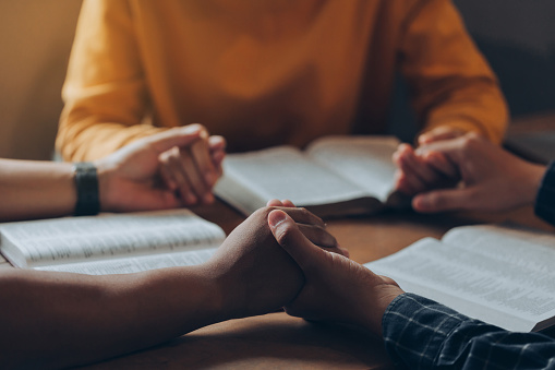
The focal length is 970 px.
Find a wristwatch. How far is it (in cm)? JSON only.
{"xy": [86, 189], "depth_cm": 123.8}
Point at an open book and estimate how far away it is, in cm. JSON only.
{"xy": [315, 176], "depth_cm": 138.8}
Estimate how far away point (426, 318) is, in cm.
97.4
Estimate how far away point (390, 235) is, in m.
1.28
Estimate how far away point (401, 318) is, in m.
0.97
